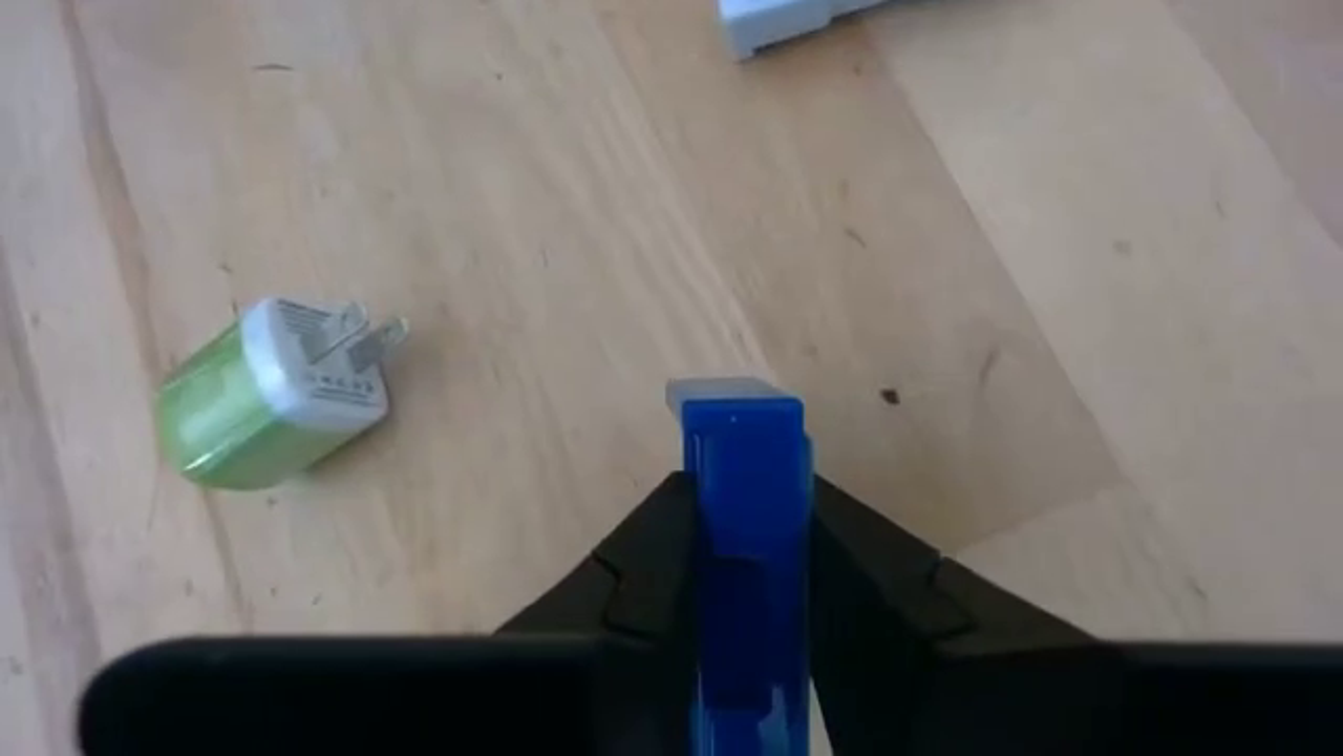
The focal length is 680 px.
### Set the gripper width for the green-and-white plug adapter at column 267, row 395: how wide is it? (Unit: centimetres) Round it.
Roughly 3 cm.

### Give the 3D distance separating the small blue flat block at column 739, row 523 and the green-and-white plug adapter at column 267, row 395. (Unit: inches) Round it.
They're about 4 in apart.

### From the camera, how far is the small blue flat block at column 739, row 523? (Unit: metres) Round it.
I'd say 0.09 m.

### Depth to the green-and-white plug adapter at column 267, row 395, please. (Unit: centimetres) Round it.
14 cm, roughly.

